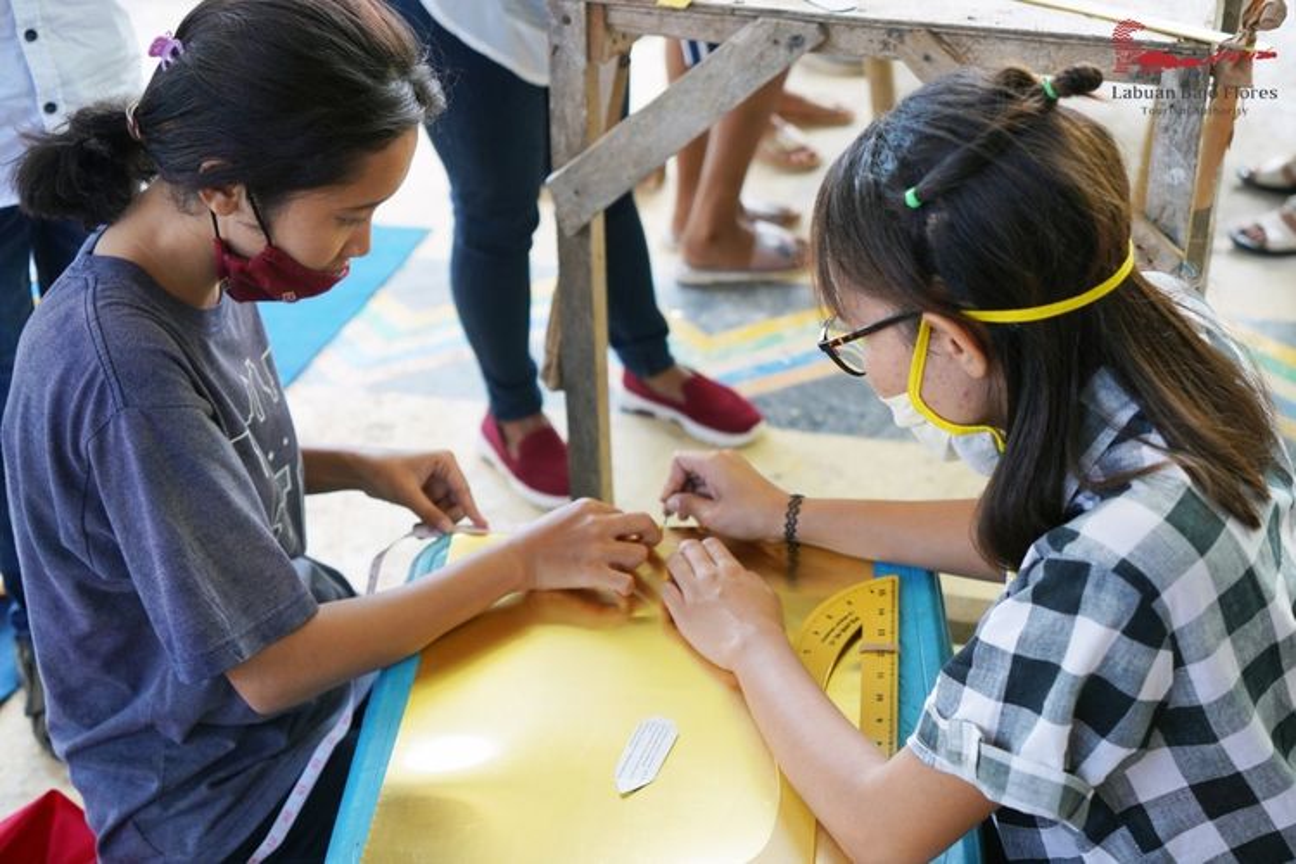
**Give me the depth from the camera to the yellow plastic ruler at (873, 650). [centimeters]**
171 centimeters

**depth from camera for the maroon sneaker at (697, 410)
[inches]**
116 inches

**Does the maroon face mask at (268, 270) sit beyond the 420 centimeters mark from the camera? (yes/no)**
no

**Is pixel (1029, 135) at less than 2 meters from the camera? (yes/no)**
yes

